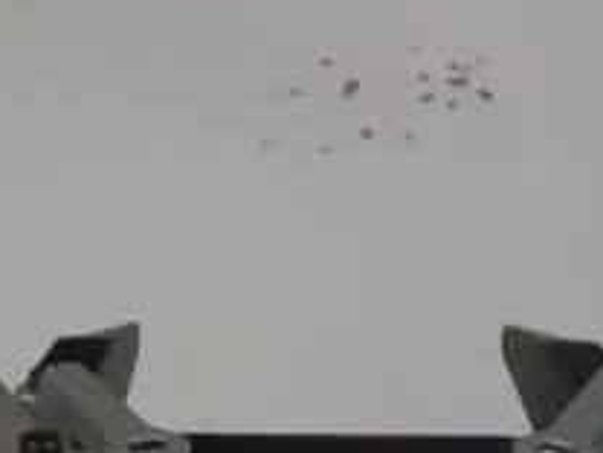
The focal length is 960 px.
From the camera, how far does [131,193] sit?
44.8 centimetres

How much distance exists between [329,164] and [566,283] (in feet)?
0.414

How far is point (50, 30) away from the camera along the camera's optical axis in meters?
0.586

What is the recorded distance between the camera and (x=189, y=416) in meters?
0.347

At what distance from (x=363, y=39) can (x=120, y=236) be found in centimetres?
18.6

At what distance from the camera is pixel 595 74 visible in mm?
470

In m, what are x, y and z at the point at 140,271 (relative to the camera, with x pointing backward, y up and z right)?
(-0.407, -0.018, -0.069)

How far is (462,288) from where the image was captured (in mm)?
375

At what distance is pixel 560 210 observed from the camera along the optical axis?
400 mm

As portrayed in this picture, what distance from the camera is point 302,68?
20.04 inches

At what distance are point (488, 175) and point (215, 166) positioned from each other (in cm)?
12.7

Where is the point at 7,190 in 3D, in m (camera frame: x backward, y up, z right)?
(-0.464, 0.018, -0.145)

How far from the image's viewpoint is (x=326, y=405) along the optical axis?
34.2cm

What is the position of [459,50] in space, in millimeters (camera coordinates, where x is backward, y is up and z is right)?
(-501, 93, 83)

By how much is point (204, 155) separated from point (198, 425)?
15.8 cm

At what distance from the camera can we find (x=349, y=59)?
0.510 meters

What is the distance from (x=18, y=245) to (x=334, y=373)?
167 millimetres
